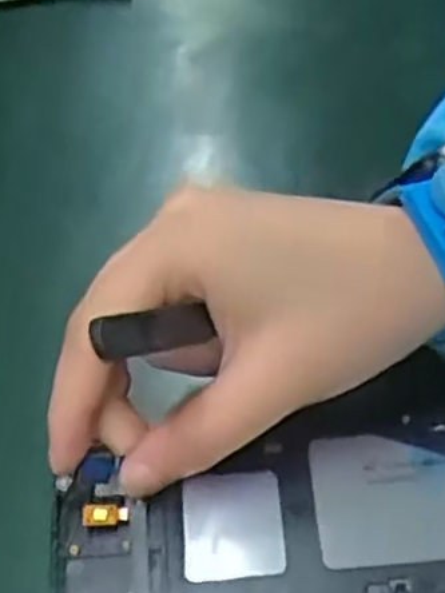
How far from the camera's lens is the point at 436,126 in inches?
11.90

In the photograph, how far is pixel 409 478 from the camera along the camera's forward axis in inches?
9.98

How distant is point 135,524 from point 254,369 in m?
0.056

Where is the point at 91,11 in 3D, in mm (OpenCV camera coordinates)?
(-61, -130, 438)

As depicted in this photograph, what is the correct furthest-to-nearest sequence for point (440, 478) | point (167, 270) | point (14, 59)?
point (14, 59) > point (440, 478) > point (167, 270)

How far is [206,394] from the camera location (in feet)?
0.773

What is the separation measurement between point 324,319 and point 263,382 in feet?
0.074

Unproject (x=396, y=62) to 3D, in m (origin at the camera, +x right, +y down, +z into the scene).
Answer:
(0.079, -0.104, 0.424)

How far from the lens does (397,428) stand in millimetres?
263

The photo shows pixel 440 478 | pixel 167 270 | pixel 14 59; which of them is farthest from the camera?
pixel 14 59

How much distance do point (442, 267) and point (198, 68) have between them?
22.1 centimetres

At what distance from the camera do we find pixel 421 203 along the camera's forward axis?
243 millimetres

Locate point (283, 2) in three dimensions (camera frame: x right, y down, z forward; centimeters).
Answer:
(3.0, -14.2, 46.2)

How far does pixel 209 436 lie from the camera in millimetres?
237

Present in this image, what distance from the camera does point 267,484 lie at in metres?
0.255

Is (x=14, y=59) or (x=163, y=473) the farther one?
(x=14, y=59)

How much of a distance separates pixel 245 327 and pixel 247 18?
10.22 inches

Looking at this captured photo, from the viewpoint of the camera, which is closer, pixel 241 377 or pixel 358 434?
pixel 241 377

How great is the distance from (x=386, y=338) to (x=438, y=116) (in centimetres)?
9.8

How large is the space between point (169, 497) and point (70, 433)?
0.036m

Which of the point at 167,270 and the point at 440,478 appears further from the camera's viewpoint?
the point at 440,478

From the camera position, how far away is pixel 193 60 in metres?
0.427

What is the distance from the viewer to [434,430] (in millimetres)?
262
